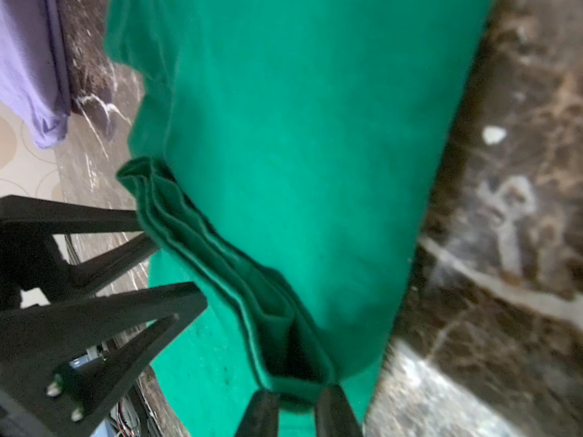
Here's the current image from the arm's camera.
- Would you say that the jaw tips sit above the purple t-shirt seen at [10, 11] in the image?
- No.
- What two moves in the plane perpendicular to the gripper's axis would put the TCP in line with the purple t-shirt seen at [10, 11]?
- Left: 24.6 cm / up: 9.9 cm.
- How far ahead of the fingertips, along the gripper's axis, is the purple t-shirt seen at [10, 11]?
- 26.7 cm.
